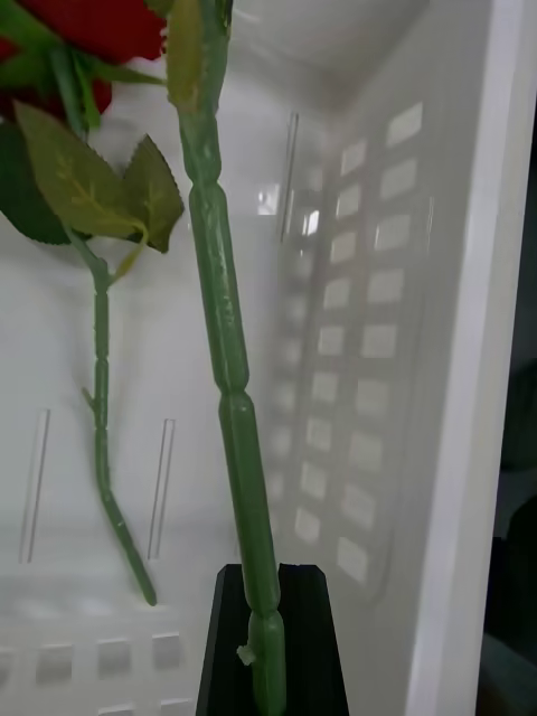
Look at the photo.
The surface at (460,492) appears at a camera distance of 0.165 meters.
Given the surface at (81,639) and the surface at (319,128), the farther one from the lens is the surface at (319,128).
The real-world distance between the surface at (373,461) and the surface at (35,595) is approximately 0.169 meters.
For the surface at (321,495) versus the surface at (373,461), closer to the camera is the surface at (373,461).
